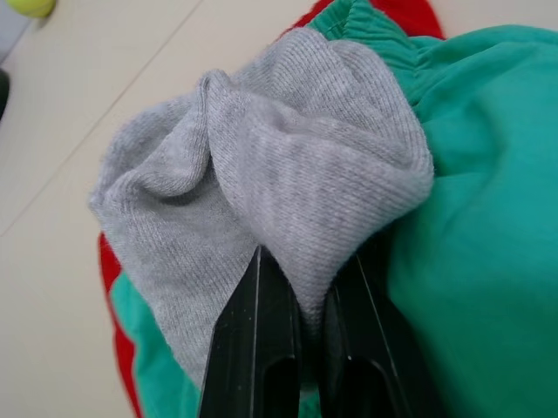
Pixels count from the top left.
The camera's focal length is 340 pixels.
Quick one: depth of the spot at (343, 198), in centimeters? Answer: 6.2 cm
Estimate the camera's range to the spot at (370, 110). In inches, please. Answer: 3.2 in
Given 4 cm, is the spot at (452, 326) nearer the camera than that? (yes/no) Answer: no
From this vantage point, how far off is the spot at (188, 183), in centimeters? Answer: 10.2 cm
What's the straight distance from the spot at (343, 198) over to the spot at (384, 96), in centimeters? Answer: 3.6 cm
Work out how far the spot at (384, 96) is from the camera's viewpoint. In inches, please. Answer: 3.3 in
